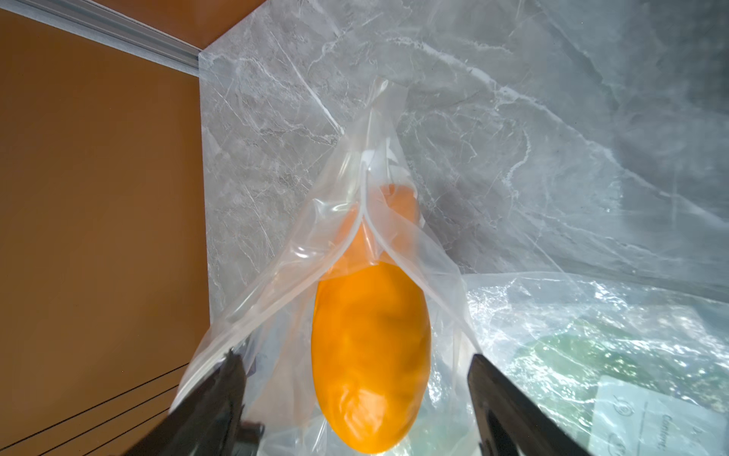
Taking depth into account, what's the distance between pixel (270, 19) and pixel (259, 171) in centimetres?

21

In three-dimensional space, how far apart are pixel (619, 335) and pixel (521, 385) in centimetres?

8

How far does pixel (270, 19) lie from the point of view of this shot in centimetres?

38

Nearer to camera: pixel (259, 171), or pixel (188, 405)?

pixel (188, 405)

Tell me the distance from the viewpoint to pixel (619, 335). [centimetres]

18

